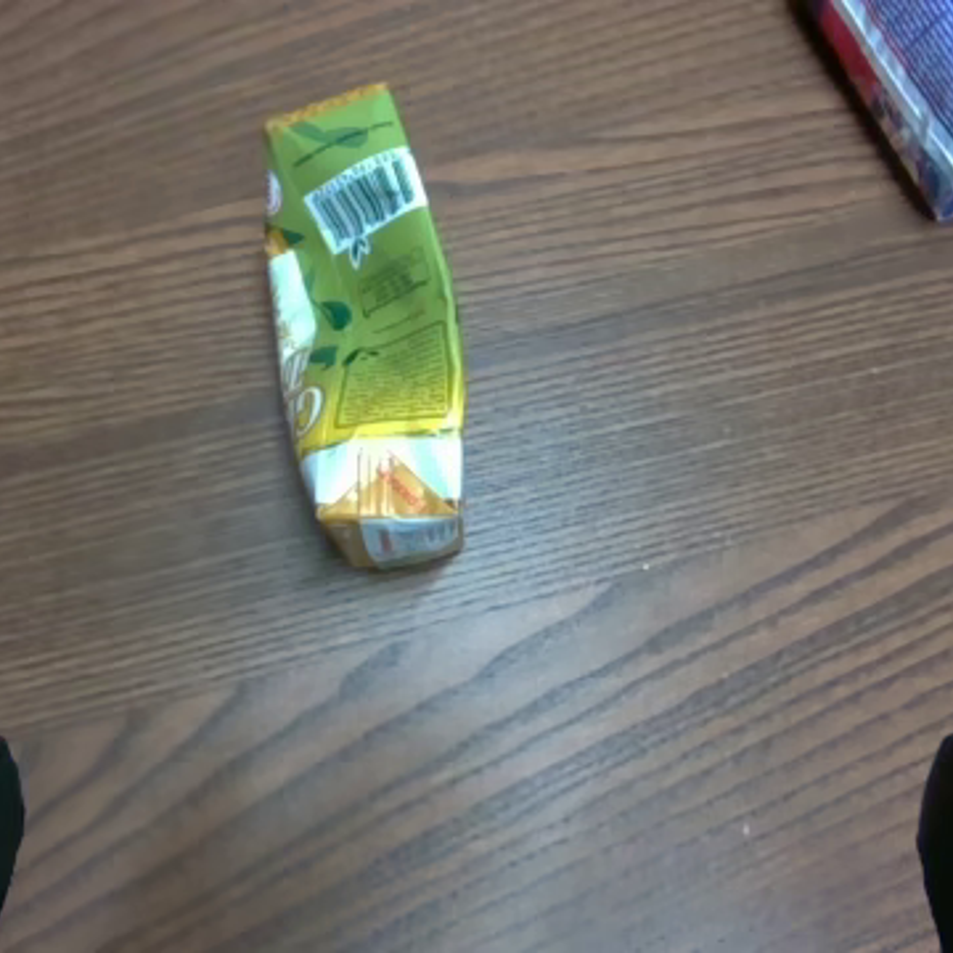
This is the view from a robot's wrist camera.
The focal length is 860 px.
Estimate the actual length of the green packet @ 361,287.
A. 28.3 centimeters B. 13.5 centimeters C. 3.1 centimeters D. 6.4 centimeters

B.

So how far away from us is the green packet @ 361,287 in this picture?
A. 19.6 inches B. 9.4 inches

B.

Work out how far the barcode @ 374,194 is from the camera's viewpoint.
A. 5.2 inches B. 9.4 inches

B.

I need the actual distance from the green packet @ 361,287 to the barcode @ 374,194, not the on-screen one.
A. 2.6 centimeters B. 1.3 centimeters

A.

